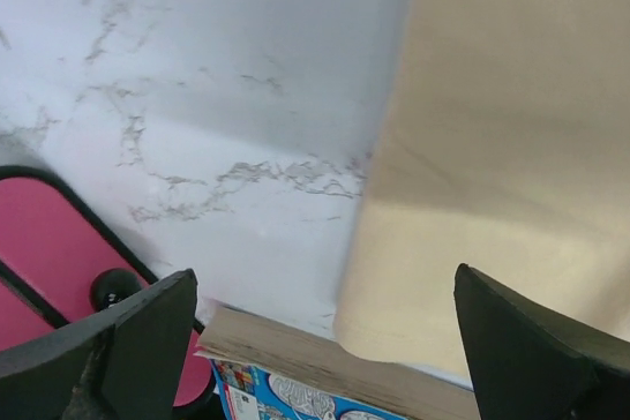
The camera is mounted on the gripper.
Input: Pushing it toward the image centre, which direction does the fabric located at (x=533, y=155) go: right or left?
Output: Left
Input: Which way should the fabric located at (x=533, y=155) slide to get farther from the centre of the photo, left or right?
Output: Right
